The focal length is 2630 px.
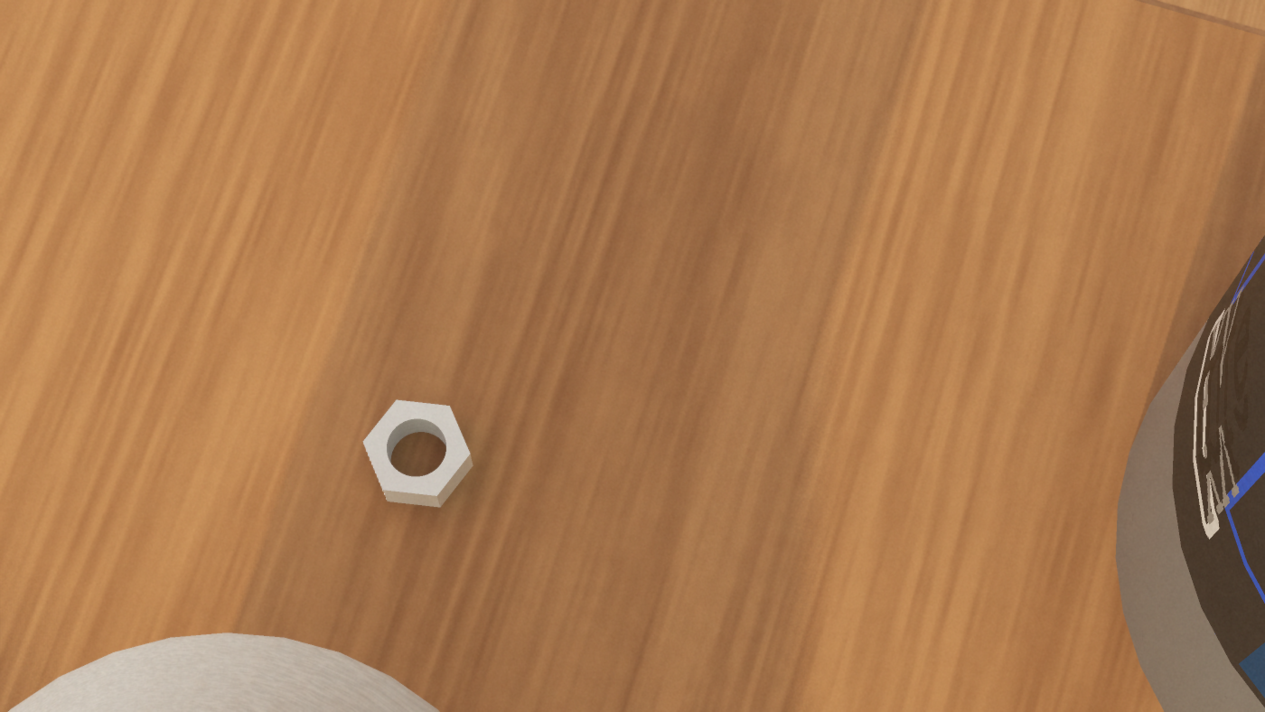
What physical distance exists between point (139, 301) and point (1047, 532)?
0.131 m

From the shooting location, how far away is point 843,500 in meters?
0.364

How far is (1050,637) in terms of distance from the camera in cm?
35.9

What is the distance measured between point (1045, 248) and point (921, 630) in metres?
0.058

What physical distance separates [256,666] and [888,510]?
0.145 meters

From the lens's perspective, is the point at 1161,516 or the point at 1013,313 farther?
the point at 1013,313

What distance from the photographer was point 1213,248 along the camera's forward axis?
0.375 meters

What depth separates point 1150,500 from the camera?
339mm

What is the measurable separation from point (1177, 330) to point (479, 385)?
0.099 m

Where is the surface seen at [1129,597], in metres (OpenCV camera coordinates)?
(0.067, 0.033, 0.355)

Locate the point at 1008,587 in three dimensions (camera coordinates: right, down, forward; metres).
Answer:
(0.052, 0.032, 0.361)

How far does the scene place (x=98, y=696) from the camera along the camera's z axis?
9.20 inches

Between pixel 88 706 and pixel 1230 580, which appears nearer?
pixel 88 706

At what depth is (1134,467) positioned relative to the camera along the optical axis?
356mm

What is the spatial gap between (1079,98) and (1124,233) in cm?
2.1

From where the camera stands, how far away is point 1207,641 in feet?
1.060

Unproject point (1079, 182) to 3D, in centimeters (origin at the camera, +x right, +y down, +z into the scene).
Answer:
(6.4, -2.5, 37.8)

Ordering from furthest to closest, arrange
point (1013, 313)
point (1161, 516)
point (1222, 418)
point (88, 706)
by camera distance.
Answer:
point (1013, 313)
point (1161, 516)
point (1222, 418)
point (88, 706)

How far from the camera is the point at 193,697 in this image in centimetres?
22.8

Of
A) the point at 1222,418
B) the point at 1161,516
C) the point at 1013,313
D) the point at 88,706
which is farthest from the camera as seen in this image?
the point at 1013,313

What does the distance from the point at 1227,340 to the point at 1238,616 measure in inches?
1.30

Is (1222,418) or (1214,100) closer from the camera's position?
(1222,418)

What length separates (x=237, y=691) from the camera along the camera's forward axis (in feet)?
0.756
